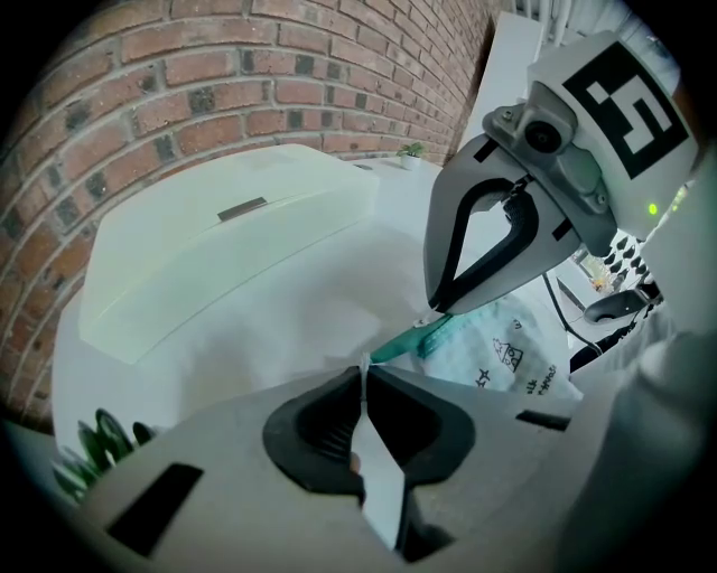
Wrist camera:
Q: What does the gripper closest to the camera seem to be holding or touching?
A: Its tips are at the end of a teal strip of the printed fabric item.
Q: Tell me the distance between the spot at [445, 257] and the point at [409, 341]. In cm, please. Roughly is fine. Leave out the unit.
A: 6
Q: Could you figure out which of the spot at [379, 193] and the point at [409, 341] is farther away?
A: spot at [379, 193]
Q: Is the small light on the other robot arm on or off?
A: On, glowing green
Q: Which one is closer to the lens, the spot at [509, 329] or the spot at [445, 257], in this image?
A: spot at [445, 257]
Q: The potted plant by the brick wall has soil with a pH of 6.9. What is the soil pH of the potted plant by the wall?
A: The soil of the potted plant has a pH of 6.9.
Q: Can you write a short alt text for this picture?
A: Two robot grippers work on a printed fabric item on a white table beside a brick wall.
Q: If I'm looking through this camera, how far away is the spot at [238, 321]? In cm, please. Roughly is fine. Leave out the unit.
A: 12
